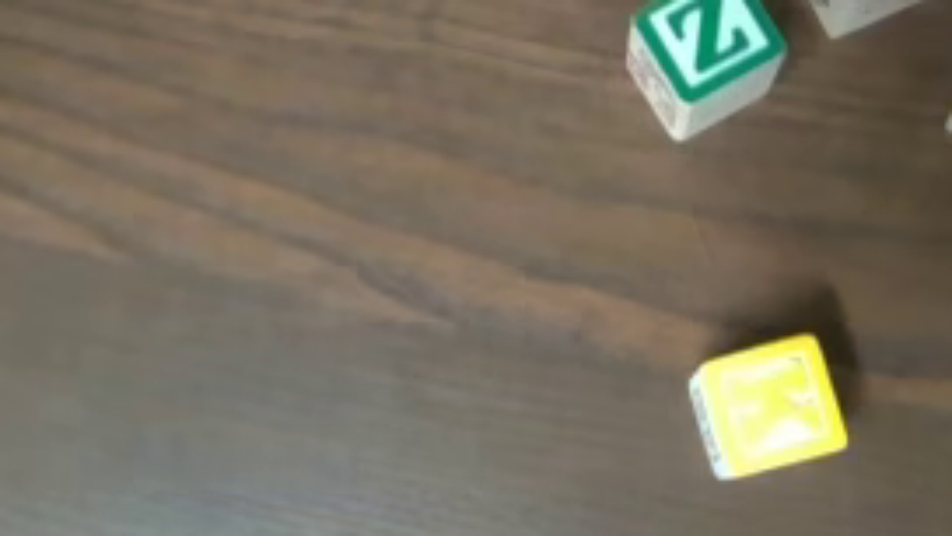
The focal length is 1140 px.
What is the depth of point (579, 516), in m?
0.32
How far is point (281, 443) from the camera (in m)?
0.34
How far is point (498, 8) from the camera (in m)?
0.34
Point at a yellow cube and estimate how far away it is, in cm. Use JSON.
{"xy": [768, 404], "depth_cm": 28.7}
